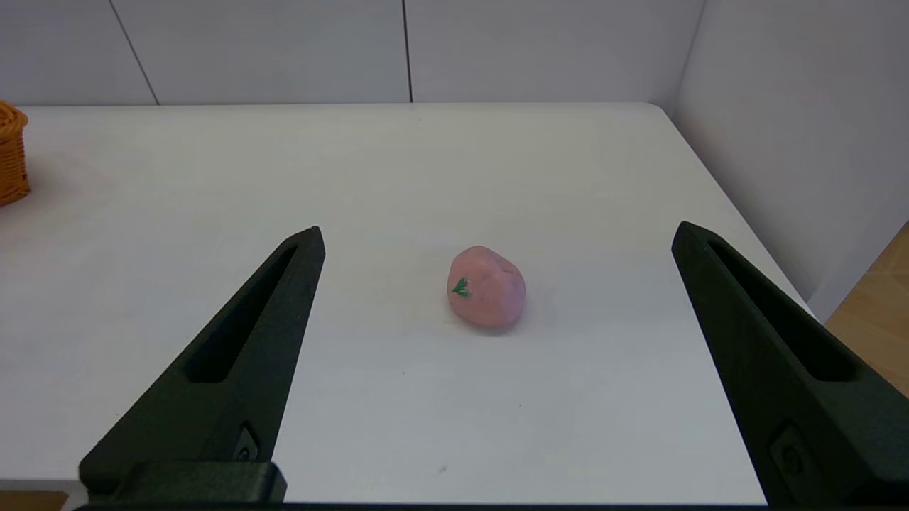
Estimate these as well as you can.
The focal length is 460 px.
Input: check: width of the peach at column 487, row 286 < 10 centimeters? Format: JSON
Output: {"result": true}
